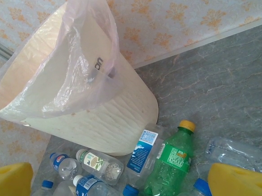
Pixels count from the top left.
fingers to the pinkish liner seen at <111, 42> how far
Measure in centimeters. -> 24.7 cm.
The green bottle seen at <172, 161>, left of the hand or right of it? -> Right.
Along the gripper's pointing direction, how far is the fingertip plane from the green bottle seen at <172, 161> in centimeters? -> 16.8 cm.
